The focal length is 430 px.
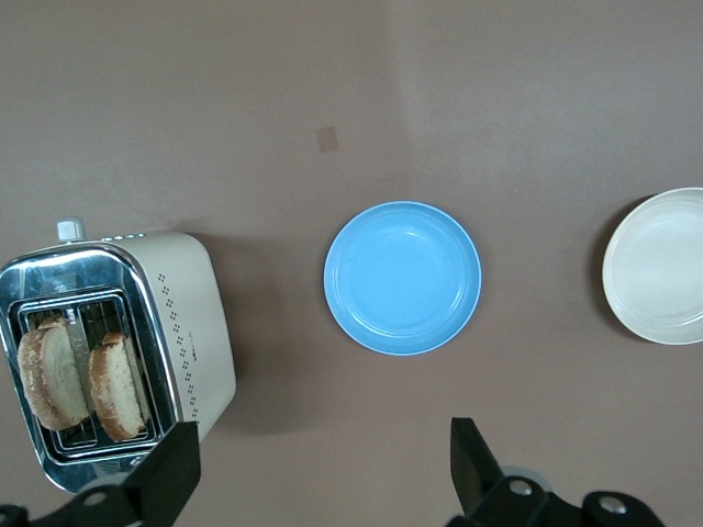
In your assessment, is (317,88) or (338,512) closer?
(317,88)

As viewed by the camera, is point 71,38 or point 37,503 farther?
point 37,503

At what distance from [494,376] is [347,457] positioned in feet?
0.777

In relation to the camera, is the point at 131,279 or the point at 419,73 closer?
the point at 131,279

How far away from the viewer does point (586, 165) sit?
1.761 ft

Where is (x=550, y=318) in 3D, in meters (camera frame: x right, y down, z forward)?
(0.262, 0.068, 0.566)

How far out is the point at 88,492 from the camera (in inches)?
4.08

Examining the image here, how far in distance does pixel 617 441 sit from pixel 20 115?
0.917 metres

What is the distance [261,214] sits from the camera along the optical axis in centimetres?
55.9

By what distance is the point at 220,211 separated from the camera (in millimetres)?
561

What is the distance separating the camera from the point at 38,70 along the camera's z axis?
54.3cm

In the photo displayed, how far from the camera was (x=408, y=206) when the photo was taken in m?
0.533

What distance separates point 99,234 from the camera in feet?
1.872

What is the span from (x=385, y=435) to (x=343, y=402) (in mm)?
76

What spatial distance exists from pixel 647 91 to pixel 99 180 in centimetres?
71.0

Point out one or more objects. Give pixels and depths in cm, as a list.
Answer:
- bread (114, 388): 37.6 cm

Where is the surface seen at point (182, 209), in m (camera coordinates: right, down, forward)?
(-0.228, -0.078, 0.562)

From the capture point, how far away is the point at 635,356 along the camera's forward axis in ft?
1.867
